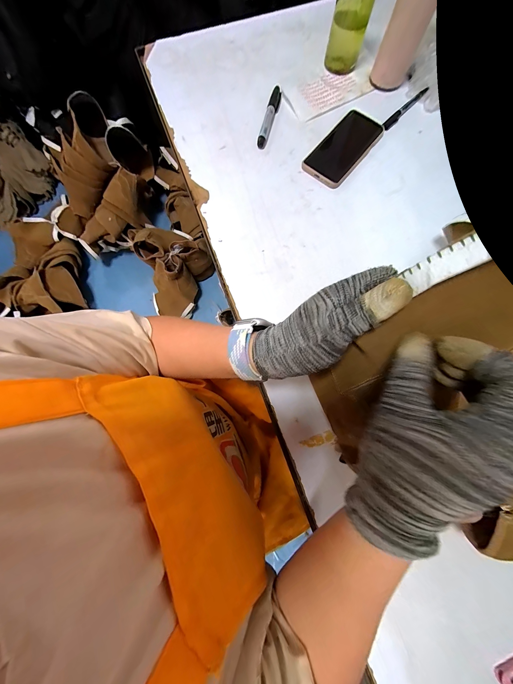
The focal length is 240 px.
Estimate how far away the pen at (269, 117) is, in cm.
45.5
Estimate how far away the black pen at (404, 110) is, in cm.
46.5
